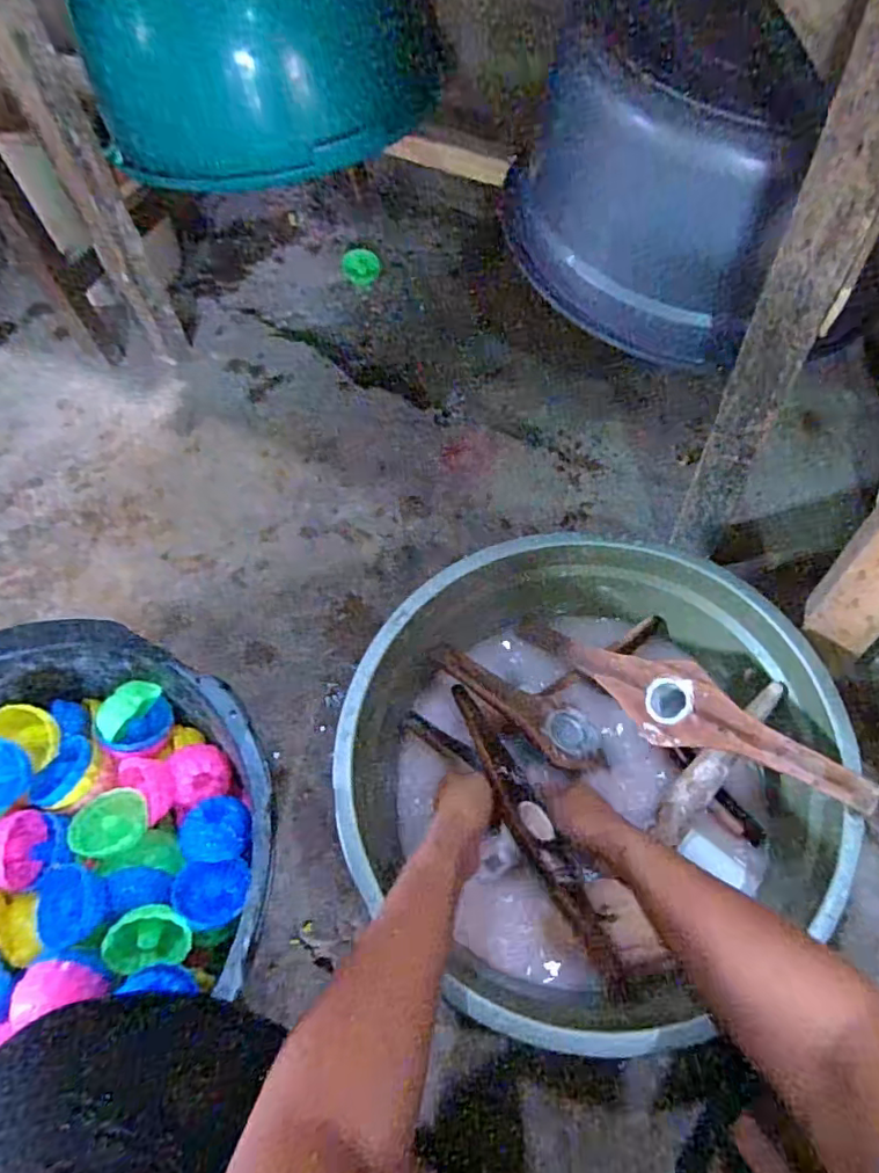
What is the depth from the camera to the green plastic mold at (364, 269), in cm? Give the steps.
Edge pixels: (340, 266), (382, 266)
True span parallel to the image plane ≈ 6.9 cm
Apparent span = 382 - 340 = 42 px
Focal length ≈ 670 px
Depth = focal length · true span / apparent span = 670 · 6.9 / 42 = 110.1 cm
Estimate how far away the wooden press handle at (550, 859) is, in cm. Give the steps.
Edge pixels: (452, 694), (626, 978)
True span parallel to the image plane ≈ 28.4 cm
Apparent span = √((626 - 452)² + (978 - 694)²) = 333 px
Depth = focal length · true span / apparent span = 670 · 28.4 / 333 = 57.1 cm
